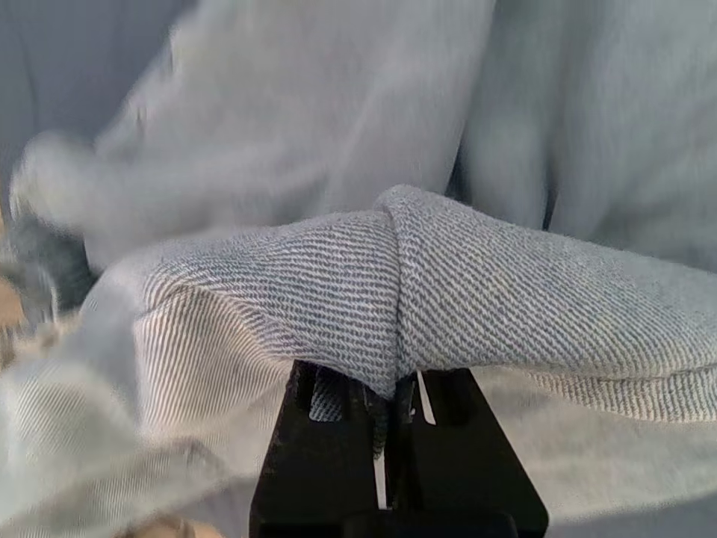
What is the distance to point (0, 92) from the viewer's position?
13.06 inches

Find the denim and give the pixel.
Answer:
[392,299]

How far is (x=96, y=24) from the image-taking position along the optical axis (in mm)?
266

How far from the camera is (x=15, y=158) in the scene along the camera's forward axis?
0.339m

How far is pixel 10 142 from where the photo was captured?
33.7 centimetres
